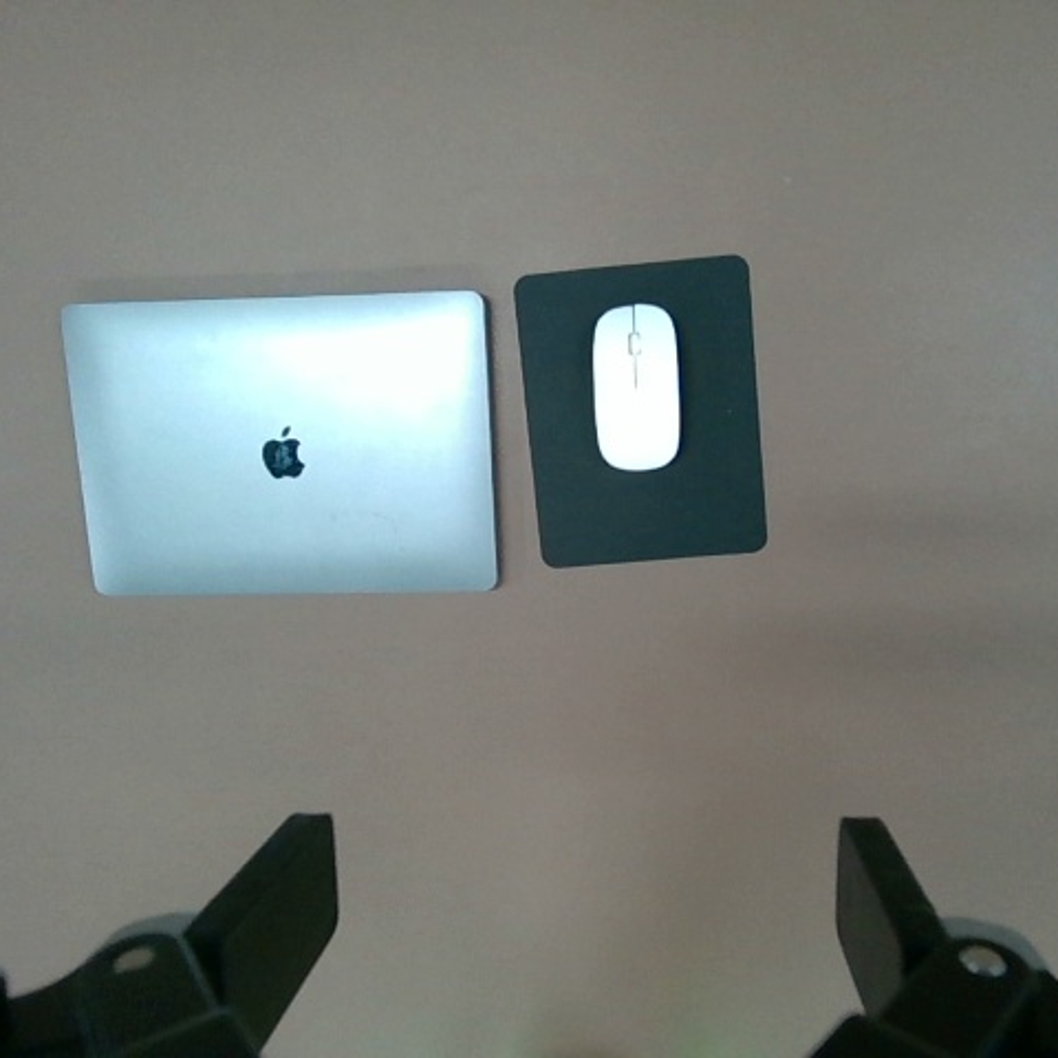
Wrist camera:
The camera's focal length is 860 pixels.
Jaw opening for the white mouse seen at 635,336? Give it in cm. 5.8 cm
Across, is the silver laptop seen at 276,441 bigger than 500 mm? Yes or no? no
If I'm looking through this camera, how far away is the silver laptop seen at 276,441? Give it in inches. 24.0 in
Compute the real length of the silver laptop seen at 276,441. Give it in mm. 304 mm
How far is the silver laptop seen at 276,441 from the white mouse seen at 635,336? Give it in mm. 268 mm
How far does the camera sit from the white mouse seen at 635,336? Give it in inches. 23.0 in
